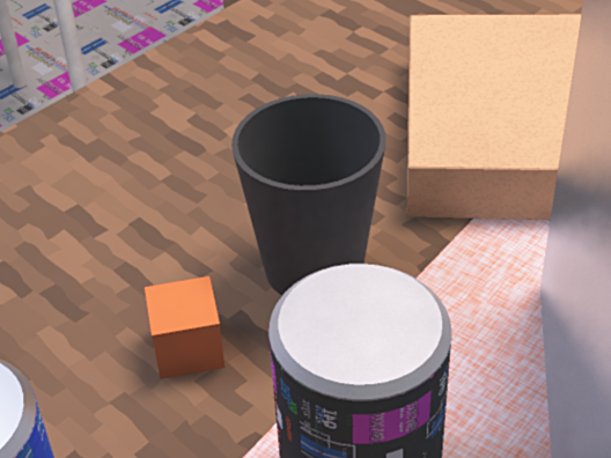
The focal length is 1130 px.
Q: Distance of the can at (360, 396) from the lens in inches? Round it.
A: around 17 inches
Q: Tell me how far it is between the block at (184, 327) and the can at (360, 396). (in inches) Round it.
A: around 6 inches
Q: Of the block at (184, 327) and pixel (348, 408), which lies nearer to the camera?
A: pixel (348, 408)
Q: What's the range from the camera to the cup at (309, 157) in inches? Round it.
A: around 25 inches
Q: what is distance of pixel (439, 366) to the camera
(in inches) Round it.
A: around 18 inches
Q: If I'm looking through this camera, how far away is pixel (425, 405) in inches? Round it.
A: around 18 inches
Q: Tell me the distance from the viewpoint to pixel (36, 416). (in inches) Round it.
A: around 17 inches
Q: How far is pixel (260, 411) from where the picture was taken in inches? Round it.
A: around 22 inches
